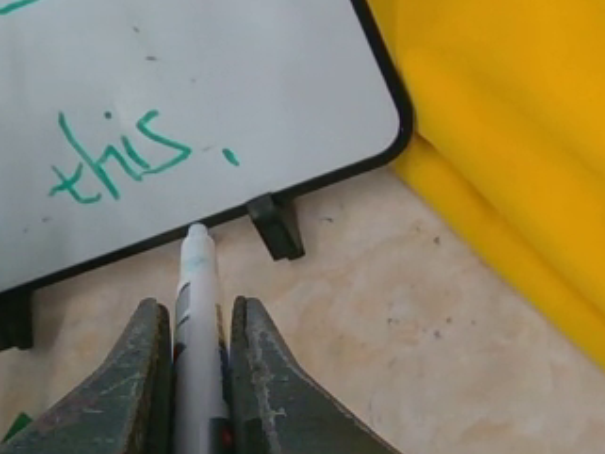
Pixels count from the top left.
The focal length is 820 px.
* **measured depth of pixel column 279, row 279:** 0.39 m.
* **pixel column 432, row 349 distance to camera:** 0.35 m.
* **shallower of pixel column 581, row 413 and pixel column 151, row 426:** Pixel column 151, row 426.
